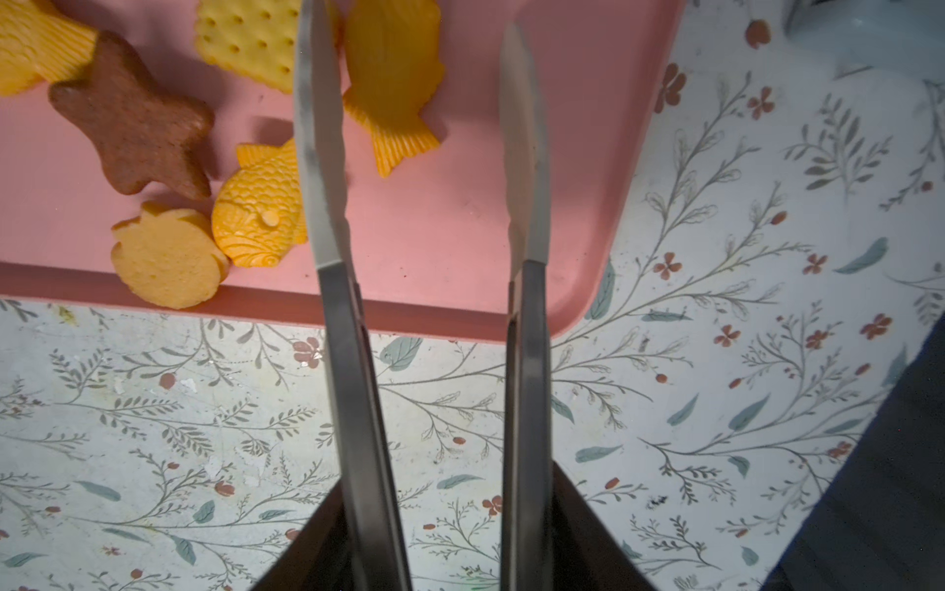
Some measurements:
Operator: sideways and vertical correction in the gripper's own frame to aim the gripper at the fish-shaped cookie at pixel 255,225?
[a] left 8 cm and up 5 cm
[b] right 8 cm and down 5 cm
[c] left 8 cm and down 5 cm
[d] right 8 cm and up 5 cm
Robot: [a]
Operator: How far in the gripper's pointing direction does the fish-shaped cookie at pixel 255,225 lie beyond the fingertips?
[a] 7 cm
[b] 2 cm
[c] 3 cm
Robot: [a]
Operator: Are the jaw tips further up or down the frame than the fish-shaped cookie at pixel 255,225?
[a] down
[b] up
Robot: [a]
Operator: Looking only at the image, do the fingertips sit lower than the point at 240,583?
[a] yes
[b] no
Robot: [b]
